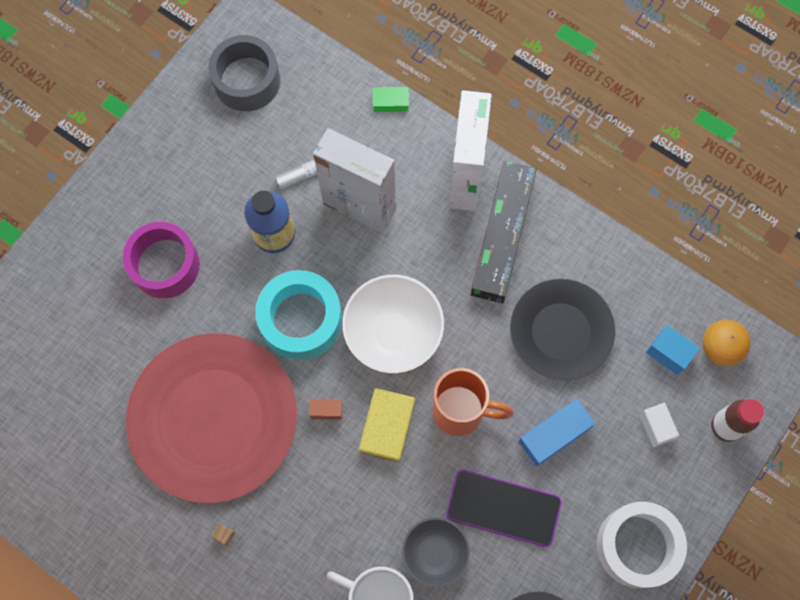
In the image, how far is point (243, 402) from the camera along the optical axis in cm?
149.9

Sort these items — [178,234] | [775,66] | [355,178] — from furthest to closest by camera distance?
[775,66] > [178,234] > [355,178]

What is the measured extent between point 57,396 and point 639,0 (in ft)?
4.91

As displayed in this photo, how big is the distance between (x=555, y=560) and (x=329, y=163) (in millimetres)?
591

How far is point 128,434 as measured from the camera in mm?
1478

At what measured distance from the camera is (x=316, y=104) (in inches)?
63.96

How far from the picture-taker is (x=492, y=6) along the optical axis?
7.697 ft

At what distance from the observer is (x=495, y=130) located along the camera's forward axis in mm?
2267

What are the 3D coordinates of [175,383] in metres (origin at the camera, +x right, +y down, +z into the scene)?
(-0.305, 0.113, 1.505)

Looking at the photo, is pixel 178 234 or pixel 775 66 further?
pixel 775 66

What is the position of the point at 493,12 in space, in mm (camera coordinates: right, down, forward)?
(197, -607, 2342)

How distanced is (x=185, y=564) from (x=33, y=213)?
1.04 m

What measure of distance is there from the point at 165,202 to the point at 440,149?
40.2 cm

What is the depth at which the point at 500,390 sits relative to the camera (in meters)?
1.50

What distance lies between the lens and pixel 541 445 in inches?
57.10

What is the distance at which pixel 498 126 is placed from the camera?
2270 millimetres

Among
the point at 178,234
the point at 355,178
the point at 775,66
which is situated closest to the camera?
the point at 355,178

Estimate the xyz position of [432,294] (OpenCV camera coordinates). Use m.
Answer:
(0.044, -0.007, 1.491)

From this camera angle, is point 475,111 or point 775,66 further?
point 775,66

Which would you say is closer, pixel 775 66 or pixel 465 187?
pixel 465 187

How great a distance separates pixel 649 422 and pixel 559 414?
11.8cm

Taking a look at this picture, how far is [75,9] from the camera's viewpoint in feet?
7.71

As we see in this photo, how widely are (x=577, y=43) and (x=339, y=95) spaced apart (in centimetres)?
86.4
